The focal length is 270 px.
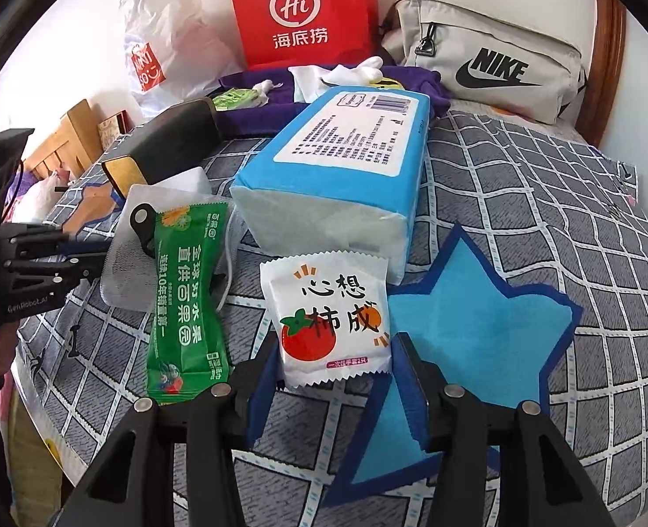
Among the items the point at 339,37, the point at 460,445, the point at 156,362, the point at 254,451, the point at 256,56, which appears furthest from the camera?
the point at 256,56

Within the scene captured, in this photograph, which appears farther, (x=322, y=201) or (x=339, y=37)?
(x=339, y=37)

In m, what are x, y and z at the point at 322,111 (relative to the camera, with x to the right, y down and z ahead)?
(-0.002, -0.104, 0.165)

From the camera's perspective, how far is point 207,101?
241mm

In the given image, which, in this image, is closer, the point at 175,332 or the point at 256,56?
the point at 175,332

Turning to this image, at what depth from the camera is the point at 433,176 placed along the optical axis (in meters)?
0.200

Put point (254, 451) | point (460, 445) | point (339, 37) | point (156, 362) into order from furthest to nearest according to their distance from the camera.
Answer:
point (339, 37) → point (156, 362) → point (254, 451) → point (460, 445)

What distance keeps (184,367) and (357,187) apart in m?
0.125

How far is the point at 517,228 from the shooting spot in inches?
6.05

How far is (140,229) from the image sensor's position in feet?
0.516

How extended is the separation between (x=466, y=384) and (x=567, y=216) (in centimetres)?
17.7

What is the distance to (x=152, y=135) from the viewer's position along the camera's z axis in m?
0.196

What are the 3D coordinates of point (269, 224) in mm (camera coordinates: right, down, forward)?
(-29, -20, 140)

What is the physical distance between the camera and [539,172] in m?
0.202

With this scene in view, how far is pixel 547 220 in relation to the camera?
0.483ft

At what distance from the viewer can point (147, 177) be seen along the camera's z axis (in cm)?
20.0

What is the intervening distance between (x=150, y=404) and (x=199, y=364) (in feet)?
0.209

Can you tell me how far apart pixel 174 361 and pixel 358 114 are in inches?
7.24

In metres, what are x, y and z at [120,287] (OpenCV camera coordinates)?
(-0.144, 0.016, 0.151)

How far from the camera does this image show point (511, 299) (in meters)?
0.122

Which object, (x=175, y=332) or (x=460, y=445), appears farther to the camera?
(x=175, y=332)

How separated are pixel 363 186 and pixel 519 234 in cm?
12.4

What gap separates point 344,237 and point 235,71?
1.601 ft
